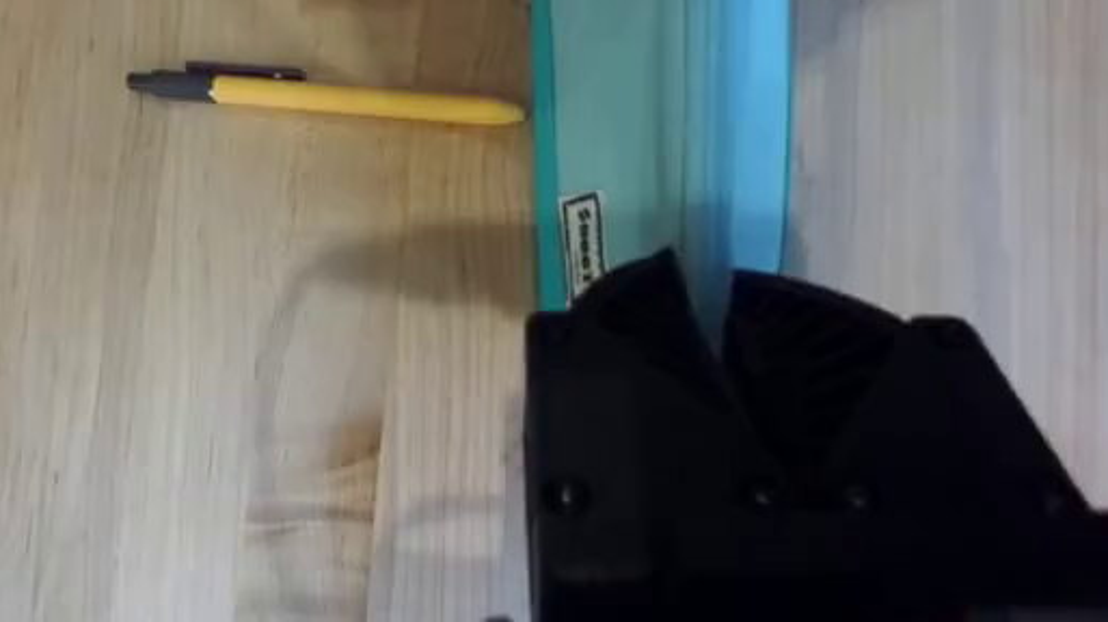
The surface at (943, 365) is 0.171 meters above the table.
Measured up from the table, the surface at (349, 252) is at 0.000 meters.
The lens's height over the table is 0.282 meters.
